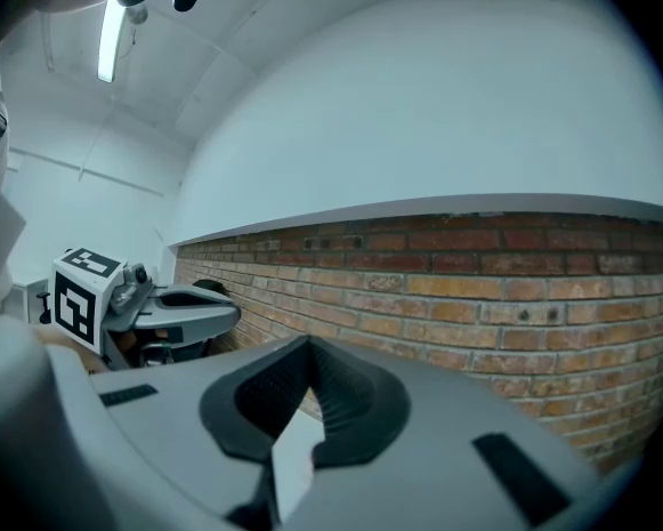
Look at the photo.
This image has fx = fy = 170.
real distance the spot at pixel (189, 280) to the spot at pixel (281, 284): 122.4 centimeters.
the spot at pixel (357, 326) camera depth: 48.2 centimeters.
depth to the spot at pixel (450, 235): 38.2 centimeters.
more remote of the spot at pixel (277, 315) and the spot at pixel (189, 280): The spot at pixel (189, 280).
